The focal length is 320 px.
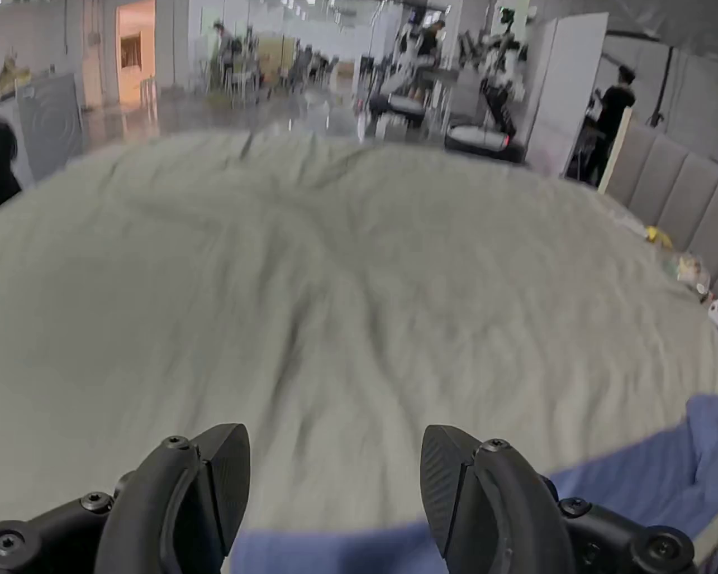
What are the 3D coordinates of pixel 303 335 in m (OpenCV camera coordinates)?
(-0.054, 0.047, 0.302)

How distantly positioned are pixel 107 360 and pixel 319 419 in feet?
0.698

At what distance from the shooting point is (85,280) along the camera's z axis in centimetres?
30.8

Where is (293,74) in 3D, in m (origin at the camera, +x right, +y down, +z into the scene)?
(-1.220, -4.210, 5.294)

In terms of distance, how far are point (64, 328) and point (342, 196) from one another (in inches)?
18.92

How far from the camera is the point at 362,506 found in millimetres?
190

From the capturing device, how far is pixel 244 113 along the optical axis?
3.810 meters

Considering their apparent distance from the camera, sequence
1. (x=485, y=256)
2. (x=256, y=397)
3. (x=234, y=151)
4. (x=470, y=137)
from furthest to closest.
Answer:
(x=470, y=137), (x=234, y=151), (x=485, y=256), (x=256, y=397)

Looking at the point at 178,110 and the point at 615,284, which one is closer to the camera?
the point at 615,284

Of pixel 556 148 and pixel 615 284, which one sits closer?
pixel 615 284

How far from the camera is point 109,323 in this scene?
26.9 cm

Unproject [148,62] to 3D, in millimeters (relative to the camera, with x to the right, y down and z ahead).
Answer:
(-4175, -4629, 4423)

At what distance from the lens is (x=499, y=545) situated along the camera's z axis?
5.0cm

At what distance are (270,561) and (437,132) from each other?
14.005 ft

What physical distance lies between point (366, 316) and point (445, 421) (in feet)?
0.442

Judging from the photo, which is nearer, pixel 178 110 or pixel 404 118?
pixel 404 118

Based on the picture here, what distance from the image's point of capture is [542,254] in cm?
51.7

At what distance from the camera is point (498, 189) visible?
762 mm

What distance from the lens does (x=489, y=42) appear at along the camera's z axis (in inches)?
79.97

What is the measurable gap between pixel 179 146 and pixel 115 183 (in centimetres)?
28.0

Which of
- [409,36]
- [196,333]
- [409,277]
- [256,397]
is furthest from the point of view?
[409,36]

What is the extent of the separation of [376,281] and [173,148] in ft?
2.444

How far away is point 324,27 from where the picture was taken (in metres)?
4.788
